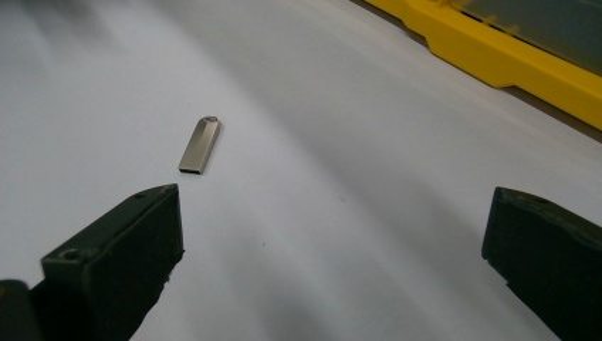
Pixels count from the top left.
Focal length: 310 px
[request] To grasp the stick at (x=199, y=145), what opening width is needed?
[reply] I'd estimate 1.4 cm.
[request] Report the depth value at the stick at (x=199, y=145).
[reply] Its depth is about 17.0 cm.
